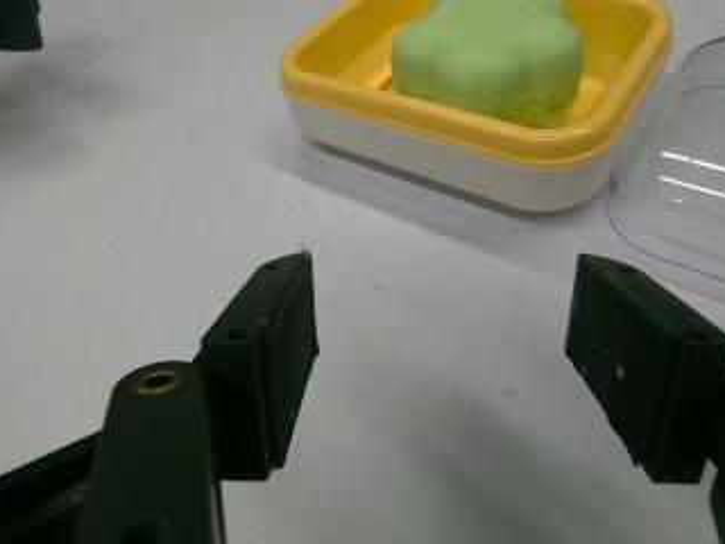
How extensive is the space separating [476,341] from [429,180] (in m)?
0.071

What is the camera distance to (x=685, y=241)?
0.145 meters

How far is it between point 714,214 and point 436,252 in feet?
0.296

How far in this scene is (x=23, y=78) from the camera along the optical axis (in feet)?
1.054

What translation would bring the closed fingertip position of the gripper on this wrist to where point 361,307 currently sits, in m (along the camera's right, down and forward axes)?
(-0.018, 0.005, 0.048)

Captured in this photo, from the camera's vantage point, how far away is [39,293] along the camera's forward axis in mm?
196

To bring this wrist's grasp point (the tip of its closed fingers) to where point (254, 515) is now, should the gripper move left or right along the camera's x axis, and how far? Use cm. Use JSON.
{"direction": "left", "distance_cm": 4.5}

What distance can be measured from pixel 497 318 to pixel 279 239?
8.5 centimetres

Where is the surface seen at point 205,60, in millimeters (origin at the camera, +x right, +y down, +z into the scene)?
(-89, -120, 286)

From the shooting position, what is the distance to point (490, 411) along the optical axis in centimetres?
12.9

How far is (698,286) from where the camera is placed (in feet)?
0.448

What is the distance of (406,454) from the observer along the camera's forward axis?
0.128 m

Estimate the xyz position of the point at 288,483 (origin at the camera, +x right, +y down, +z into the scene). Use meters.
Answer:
(-0.019, 0.055, 0.130)

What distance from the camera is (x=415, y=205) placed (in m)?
0.181

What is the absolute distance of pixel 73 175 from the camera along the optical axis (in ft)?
0.792

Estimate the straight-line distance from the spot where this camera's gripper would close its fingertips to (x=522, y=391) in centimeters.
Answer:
4.1

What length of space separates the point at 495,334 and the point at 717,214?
8.3 cm

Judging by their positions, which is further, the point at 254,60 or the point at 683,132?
the point at 254,60

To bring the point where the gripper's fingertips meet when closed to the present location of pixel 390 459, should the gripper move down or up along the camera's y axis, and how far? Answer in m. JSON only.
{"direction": "down", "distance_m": 0.042}

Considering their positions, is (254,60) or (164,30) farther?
(164,30)

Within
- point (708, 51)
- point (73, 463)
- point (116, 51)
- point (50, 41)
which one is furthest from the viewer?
point (50, 41)

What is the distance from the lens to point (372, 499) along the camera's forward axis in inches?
4.84

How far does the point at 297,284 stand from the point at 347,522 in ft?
0.220

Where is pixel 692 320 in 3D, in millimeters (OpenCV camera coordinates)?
(49, 7, 70)

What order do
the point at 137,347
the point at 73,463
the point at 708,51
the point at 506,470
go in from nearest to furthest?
the point at 73,463, the point at 506,470, the point at 137,347, the point at 708,51

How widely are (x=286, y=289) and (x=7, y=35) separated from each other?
23.3 cm

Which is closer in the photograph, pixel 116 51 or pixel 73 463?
pixel 73 463
